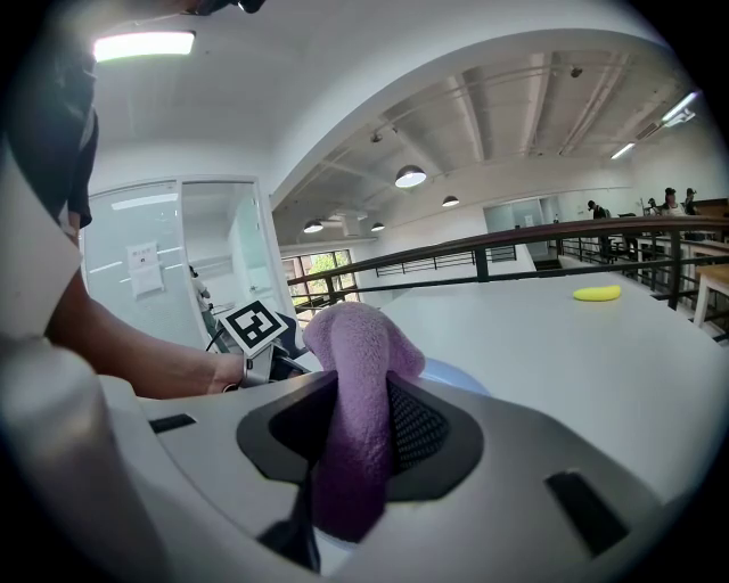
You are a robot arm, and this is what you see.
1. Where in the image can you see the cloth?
<355, 366>
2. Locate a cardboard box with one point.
Cardboard box not visible.
